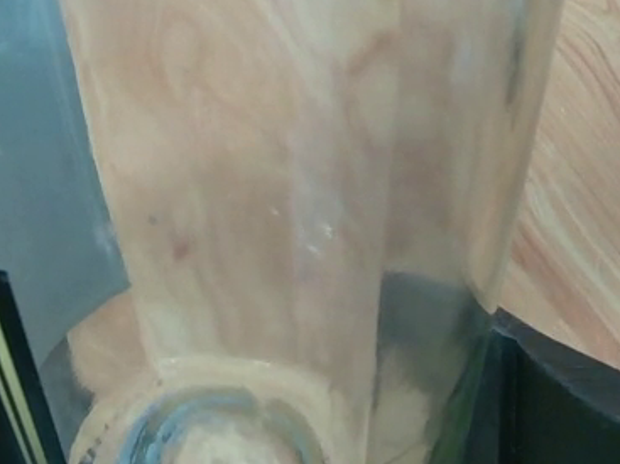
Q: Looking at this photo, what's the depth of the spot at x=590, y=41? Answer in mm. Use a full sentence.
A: Looking through the camera, the spot at x=590, y=41 is about 409 millimeters away.
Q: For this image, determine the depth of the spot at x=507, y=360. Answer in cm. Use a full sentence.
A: The camera sees the spot at x=507, y=360 at a depth of 10.5 centimeters.
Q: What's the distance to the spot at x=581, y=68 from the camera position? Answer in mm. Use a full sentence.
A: From the viewpoint of this photo, the spot at x=581, y=68 is 406 millimeters away.
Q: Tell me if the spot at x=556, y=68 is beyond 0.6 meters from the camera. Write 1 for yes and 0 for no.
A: 0
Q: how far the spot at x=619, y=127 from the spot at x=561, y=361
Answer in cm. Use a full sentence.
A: In the real scene, the spot at x=619, y=127 and the spot at x=561, y=361 are separated by 32.4 centimeters, point to point.
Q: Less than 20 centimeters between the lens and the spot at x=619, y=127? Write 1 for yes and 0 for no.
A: 0
